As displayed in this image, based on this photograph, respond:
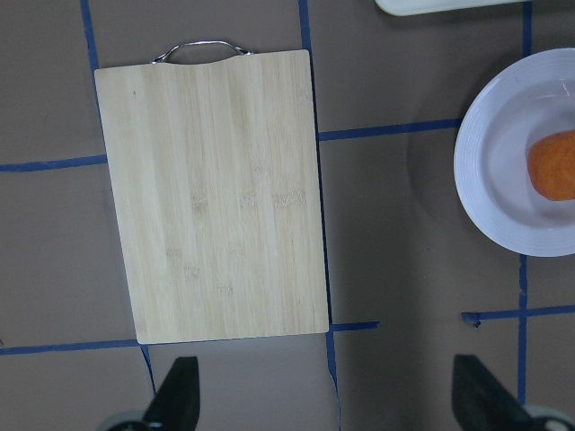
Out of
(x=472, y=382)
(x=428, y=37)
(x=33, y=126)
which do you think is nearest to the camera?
(x=472, y=382)

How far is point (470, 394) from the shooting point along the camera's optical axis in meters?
0.131

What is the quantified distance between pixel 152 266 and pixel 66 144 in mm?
176

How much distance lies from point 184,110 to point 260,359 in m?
0.321

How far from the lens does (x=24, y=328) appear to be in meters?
0.539

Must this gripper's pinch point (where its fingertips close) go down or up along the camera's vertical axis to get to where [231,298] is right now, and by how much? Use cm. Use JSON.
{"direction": "down", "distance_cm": 4.3}

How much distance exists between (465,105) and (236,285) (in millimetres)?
339

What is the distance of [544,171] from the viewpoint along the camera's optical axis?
1.475 feet

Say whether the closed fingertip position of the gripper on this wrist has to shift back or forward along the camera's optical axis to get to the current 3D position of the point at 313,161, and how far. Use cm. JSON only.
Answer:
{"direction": "forward", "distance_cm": 31.8}

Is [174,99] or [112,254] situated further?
[112,254]

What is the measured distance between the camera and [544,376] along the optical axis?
531 millimetres

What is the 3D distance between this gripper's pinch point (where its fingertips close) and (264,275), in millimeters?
348

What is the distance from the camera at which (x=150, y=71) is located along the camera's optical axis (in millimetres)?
465

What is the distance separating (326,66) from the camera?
1.526ft

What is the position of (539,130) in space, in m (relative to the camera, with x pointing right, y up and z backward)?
(0.281, 0.098, -0.468)

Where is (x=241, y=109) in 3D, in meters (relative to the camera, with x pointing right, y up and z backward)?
(-0.055, 0.121, -0.469)

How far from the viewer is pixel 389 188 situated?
490mm

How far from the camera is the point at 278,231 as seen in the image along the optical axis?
49.5 centimetres

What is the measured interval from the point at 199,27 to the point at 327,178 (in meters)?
0.220

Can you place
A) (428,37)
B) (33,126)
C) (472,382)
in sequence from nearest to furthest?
(472,382) < (428,37) < (33,126)

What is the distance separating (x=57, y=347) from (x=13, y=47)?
370 millimetres

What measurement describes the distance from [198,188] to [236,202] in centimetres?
4.8

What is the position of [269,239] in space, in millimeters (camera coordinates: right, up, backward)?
(-25, -26, -497)

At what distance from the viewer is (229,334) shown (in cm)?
52.1

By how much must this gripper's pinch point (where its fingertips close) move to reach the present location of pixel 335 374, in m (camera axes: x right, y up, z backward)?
(0.047, -0.146, -0.378)

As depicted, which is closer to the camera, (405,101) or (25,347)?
(405,101)

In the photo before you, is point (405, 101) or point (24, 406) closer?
point (405, 101)
